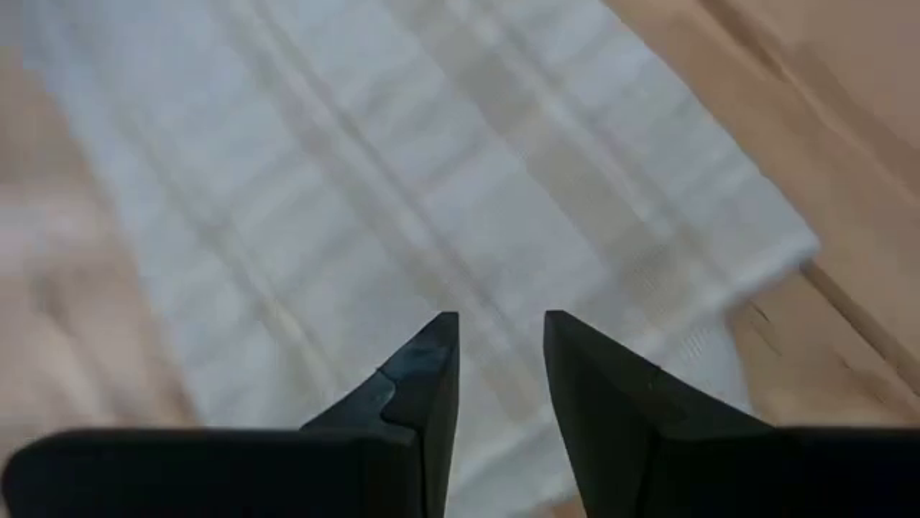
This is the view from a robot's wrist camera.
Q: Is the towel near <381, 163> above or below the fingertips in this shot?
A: above
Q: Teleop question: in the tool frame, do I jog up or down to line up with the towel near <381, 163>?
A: up
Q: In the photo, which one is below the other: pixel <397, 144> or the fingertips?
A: the fingertips
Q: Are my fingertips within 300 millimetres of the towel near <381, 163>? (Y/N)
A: Y
